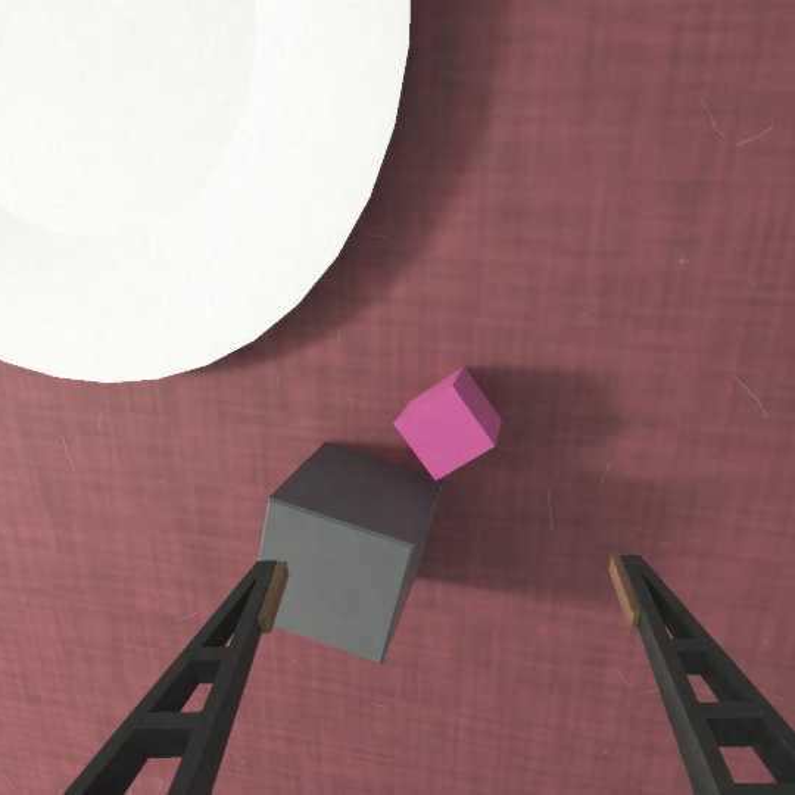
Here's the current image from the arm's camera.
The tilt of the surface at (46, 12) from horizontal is 0°.
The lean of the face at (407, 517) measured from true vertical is 0°.
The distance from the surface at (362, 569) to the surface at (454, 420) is 5.9 cm.
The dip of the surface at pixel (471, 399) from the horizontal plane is 89°.
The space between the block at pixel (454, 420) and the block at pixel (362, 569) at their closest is 1.1 cm.
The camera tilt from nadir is 24°.
